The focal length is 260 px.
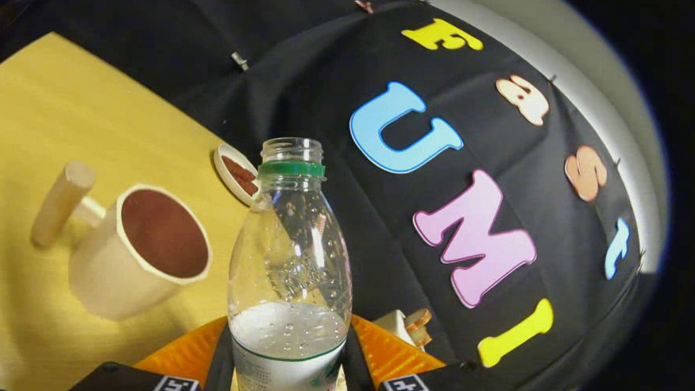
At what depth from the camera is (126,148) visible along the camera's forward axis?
288mm

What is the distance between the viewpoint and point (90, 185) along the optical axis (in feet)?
0.294

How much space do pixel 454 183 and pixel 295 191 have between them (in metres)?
0.729

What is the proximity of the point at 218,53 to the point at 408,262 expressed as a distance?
1.151m

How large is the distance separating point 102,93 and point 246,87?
729 mm

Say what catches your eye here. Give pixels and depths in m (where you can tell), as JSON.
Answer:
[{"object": "uncapped bottle", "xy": [290, 288], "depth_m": 0.094}, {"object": "table", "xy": [6, 130]}, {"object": "cup", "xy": [141, 253]}, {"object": "coaster", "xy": [237, 173], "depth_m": 0.583}]

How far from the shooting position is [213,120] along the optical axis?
98.4 centimetres

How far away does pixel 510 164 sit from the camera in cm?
73.1

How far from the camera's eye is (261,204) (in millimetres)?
104

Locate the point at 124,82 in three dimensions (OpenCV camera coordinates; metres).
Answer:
(-0.572, -0.381, 0.446)

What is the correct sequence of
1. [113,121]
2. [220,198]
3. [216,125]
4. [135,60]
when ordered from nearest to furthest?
[113,121]
[220,198]
[135,60]
[216,125]

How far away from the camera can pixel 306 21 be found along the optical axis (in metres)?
0.958

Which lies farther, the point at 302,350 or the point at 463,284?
the point at 463,284

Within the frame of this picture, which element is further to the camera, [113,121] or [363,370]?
[113,121]

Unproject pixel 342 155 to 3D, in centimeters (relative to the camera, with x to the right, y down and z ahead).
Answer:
(-1.2, -14.9, 83.8)

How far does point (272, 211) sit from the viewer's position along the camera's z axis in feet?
0.332

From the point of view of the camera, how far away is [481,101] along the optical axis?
81.6 cm

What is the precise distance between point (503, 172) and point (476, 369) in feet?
2.674
